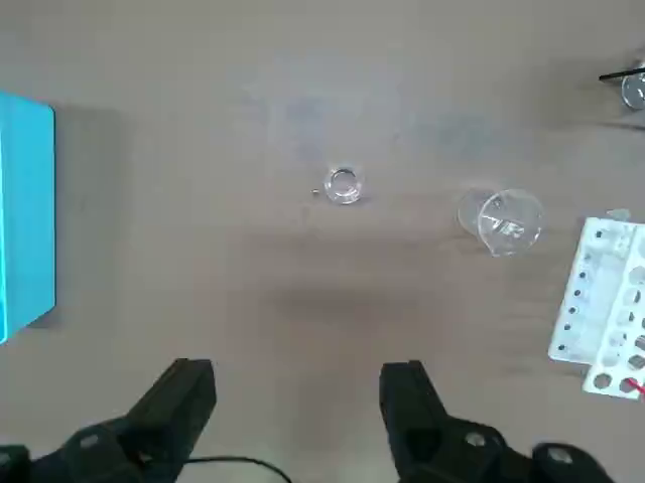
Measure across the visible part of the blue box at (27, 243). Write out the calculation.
True size ≈ 30.4 cm
Endpoints: (27, 100), (27, 324)
Apparent size = 324 − 100 = 224 px
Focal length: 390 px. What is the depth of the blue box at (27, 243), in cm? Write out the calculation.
Depth = focal length × true size / apparent size = 390 × 30.4 / 224 = 52.9 cm
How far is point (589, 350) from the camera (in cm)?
57.3
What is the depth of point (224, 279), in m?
0.584
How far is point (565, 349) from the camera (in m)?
0.585
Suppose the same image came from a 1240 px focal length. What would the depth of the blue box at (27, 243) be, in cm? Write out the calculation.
Depth = focal length × true size / apparent size = 1240 × 30.4 / 224 = 168.3 cm
